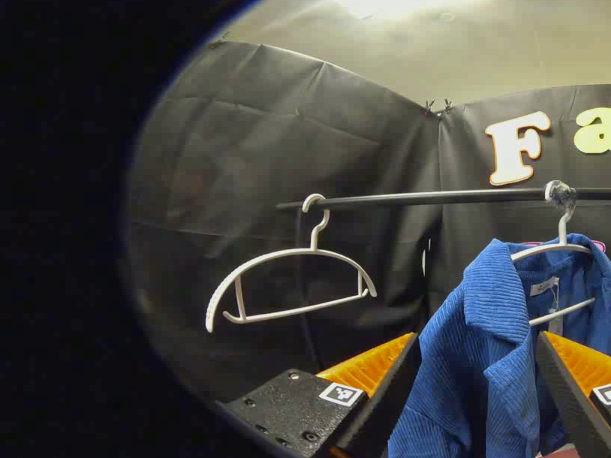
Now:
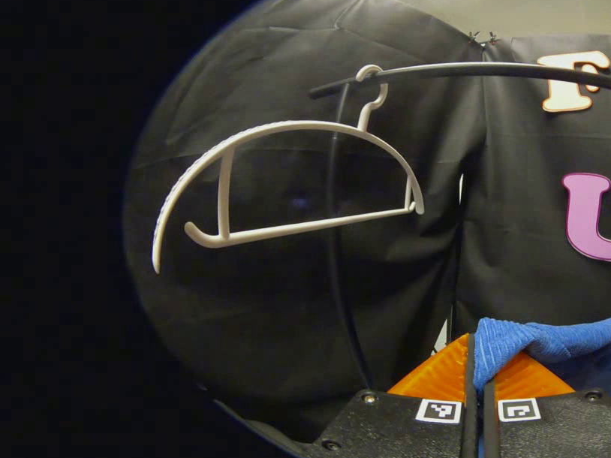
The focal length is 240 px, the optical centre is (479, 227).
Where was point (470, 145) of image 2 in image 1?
[428, 223]
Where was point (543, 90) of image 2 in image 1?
[491, 162]
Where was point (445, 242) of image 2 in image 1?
[412, 310]
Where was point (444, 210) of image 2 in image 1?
[408, 284]
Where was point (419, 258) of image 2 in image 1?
[388, 326]
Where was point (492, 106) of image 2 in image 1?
[446, 183]
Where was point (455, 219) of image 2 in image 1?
[420, 291]
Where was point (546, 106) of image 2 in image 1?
[492, 180]
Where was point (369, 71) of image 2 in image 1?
[313, 200]
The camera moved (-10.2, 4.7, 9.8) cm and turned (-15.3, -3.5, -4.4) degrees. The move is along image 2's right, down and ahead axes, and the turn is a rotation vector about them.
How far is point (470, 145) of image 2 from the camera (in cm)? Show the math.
In image 1: (428, 223)
Lens distortion: too large to triangulate
Depth by eye: about 78.0 cm
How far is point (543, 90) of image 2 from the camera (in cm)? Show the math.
In image 1: (491, 162)
Lens distortion: too large to triangulate
Depth by eye: about 74.7 cm
